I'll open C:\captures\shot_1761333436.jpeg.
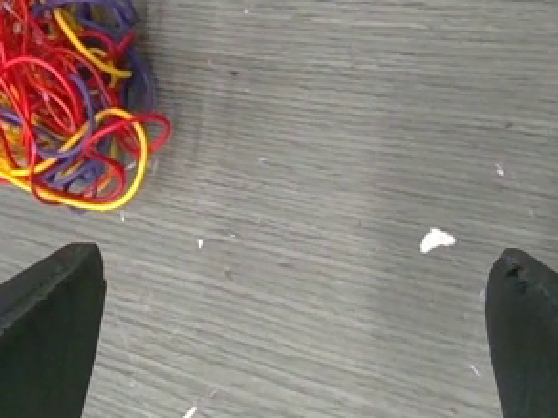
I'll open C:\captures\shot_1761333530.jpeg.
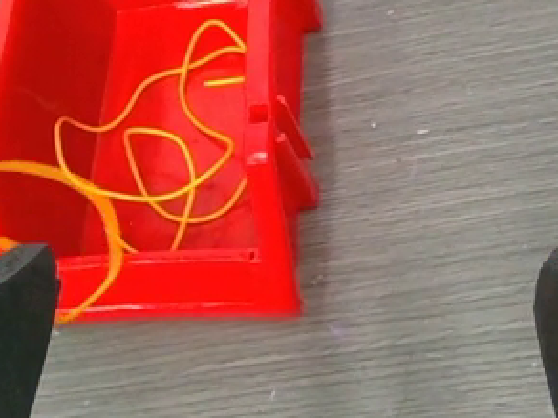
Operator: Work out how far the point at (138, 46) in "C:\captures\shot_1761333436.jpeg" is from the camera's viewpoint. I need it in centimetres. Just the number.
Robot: 29
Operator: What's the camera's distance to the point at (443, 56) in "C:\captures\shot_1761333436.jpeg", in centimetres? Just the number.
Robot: 24
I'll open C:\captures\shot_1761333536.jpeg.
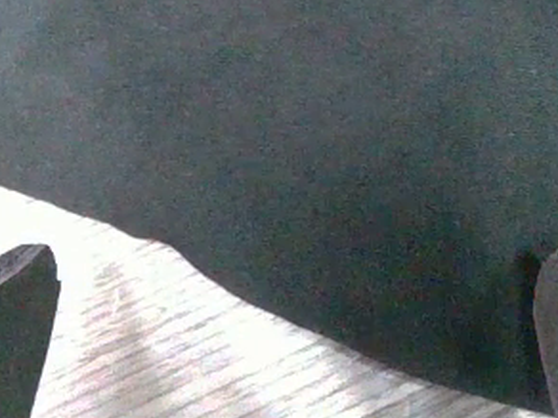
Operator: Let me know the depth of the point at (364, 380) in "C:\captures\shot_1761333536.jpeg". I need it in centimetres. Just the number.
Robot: 17
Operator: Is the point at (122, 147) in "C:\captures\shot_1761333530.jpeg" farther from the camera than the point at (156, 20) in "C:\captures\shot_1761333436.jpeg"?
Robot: Yes
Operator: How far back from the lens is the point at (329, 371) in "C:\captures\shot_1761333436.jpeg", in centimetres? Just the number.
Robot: 26
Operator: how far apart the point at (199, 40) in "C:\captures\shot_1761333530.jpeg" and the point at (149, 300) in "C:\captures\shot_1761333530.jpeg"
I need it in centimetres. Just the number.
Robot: 14
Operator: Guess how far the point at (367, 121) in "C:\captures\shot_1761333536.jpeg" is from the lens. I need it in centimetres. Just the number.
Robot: 16
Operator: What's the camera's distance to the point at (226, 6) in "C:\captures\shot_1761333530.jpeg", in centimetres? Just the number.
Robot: 40
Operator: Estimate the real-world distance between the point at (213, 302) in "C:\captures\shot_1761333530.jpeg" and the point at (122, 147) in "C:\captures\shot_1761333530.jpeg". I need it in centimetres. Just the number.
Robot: 11
